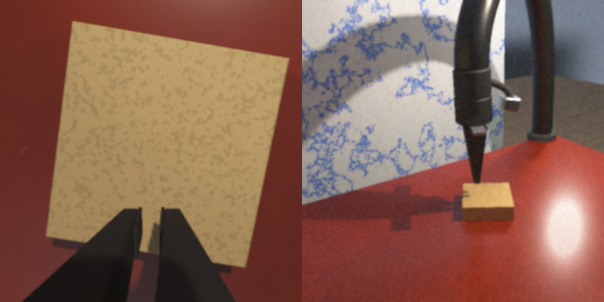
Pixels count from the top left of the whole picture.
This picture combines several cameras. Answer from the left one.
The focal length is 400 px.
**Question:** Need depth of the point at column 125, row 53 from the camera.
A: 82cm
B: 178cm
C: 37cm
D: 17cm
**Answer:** D

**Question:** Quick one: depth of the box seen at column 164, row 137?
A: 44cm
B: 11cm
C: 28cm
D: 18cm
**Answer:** D

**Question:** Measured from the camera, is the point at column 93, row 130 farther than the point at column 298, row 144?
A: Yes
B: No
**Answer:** B

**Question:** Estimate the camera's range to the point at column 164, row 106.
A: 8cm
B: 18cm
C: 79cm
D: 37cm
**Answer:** B

